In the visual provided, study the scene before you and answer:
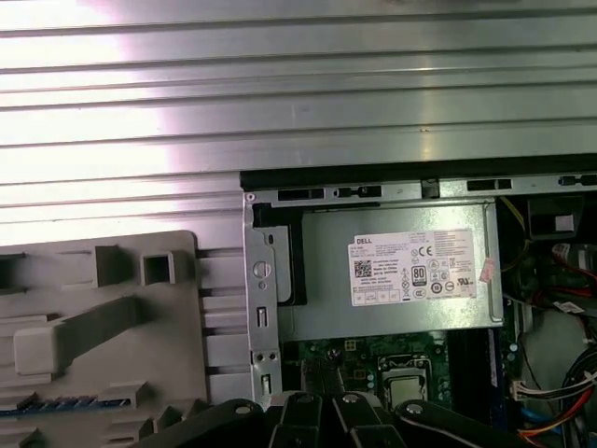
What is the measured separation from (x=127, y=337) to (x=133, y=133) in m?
0.208

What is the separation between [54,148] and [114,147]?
6.2 centimetres

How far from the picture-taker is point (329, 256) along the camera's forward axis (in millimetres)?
223

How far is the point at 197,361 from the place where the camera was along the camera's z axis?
369mm

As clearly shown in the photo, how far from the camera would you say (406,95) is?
0.388 meters

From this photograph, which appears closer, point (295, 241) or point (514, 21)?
point (295, 241)

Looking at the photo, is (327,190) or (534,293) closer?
(327,190)

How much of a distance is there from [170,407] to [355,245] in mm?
261

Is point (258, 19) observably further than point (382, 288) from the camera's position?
Yes

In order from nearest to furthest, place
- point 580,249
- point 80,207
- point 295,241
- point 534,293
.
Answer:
point 295,241 < point 580,249 < point 534,293 < point 80,207

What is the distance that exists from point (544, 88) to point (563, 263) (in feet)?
0.661

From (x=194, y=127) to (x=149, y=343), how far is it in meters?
0.224

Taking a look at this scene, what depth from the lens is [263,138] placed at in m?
0.383

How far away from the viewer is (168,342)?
1.208 ft

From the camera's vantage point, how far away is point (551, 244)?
32.0 cm

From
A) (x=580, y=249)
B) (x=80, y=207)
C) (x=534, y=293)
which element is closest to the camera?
(x=580, y=249)

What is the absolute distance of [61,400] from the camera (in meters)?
0.356

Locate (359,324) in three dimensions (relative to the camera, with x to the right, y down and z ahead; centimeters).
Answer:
(3.8, 5.7, 22.3)

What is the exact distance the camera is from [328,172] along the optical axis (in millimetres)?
214

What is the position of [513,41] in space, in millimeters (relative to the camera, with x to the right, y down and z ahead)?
(232, -201, 392)

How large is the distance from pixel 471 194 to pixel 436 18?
0.892 feet

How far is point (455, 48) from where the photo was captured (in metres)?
0.391

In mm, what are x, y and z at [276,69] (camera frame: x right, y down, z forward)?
(-22, -167, 385)
